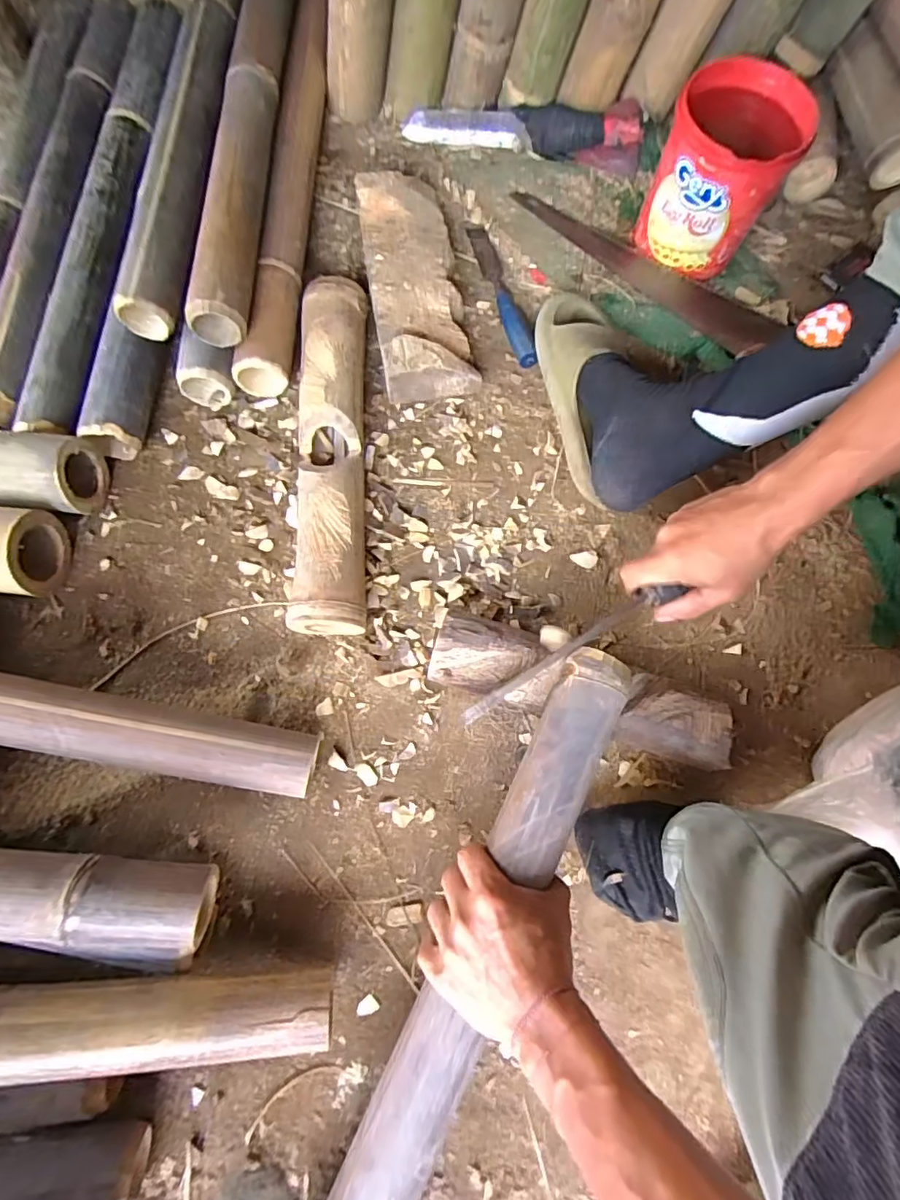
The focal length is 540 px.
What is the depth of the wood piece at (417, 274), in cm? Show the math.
Endpoints: (396, 172), (436, 401)
Actual size: about 27.5 cm
Apparent size = sqrt((436 - 396)^2 + (401 - 172)^2) = 232 px
Depth = focal length * actual size / apparent size = 540 * 27.5 / 232 = 64.0 cm
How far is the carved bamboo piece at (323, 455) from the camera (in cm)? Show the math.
Endpoints: (327, 276), (325, 636)
Actual size: about 38.4 cm
Apparent size = sqrt((327 - 325)^2 + (636 - 276)^2) = 360 px
Depth = focal length * actual size / apparent size = 540 * 38.4 / 360 = 57.6 cm
